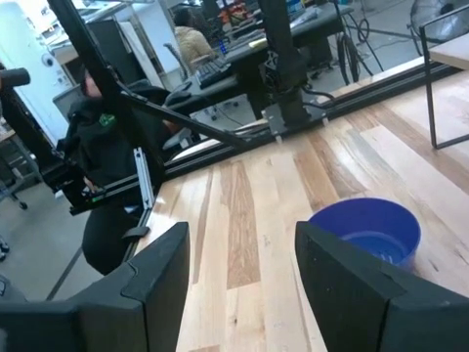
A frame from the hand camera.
Q: What lateral correction lines the TCP up with the blue bowl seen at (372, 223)? Report lengths in inches.
A: Right: 6.9 in
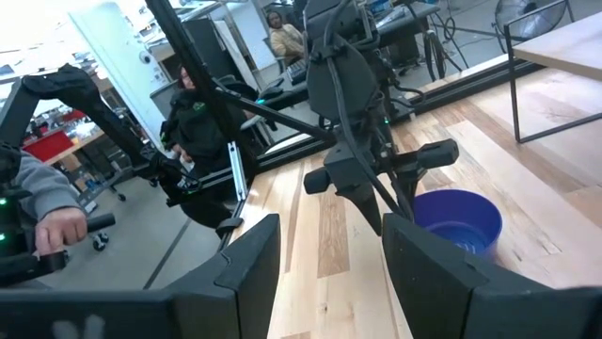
Q: What lateral correction lines the TCP up with the blue bowl seen at (456, 213)? Report lengths in inches.
A: Right: 6.9 in
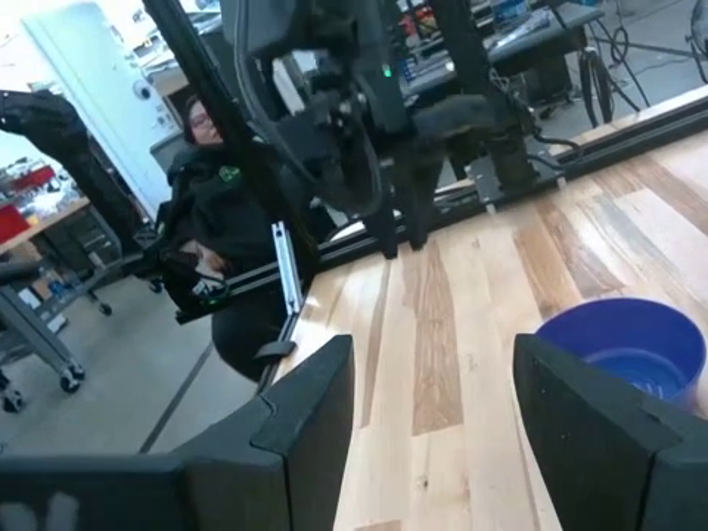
Q: What lateral correction lines the TCP up with the blue bowl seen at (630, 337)? Report lengths in inches.
A: Right: 6.9 in
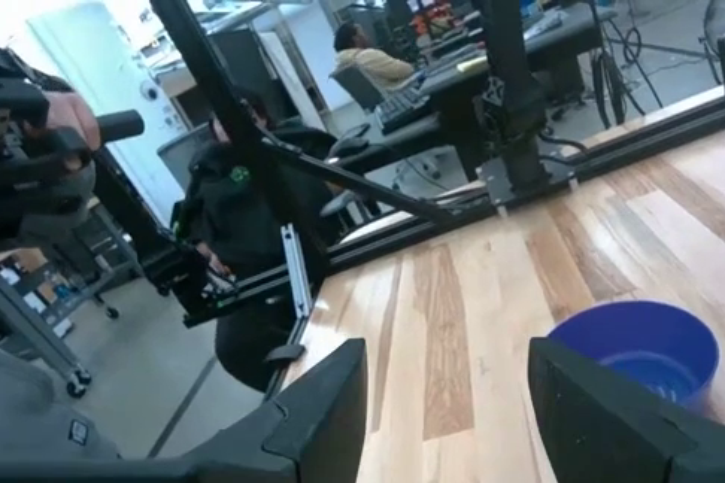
Q: What lateral correction lines the TCP up with the blue bowl seen at (640, 336)? Report lengths in inches.
A: Right: 6.8 in
